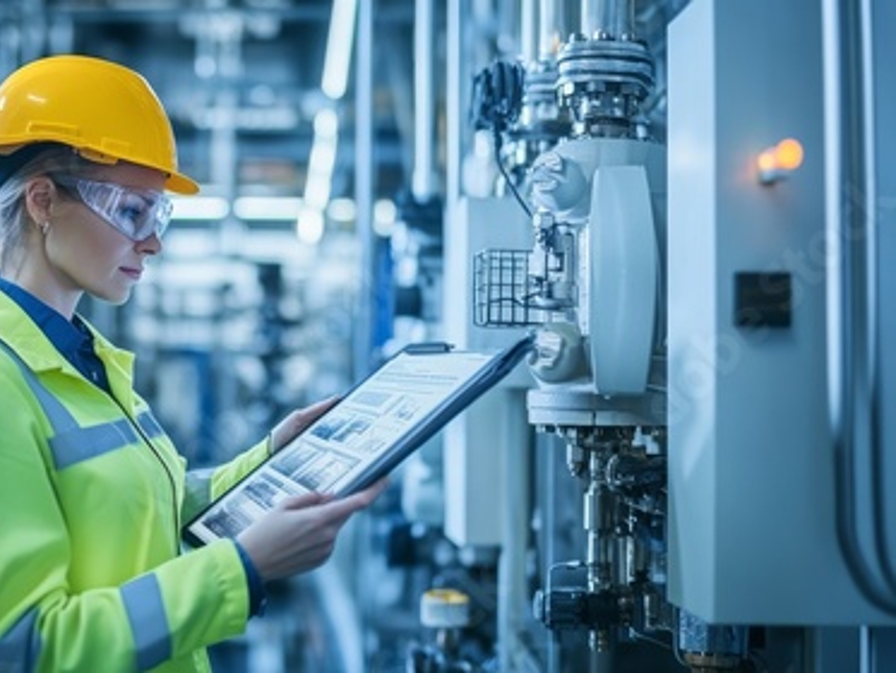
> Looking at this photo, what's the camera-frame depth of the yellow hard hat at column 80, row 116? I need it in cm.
About 177.2 cm
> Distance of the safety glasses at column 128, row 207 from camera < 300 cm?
Yep
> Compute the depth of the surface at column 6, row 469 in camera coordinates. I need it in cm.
About 158.7 cm
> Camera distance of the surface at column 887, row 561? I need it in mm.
About 1594 mm
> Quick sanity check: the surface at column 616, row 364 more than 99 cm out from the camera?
Yep
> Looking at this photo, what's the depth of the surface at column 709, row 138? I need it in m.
About 1.645 m
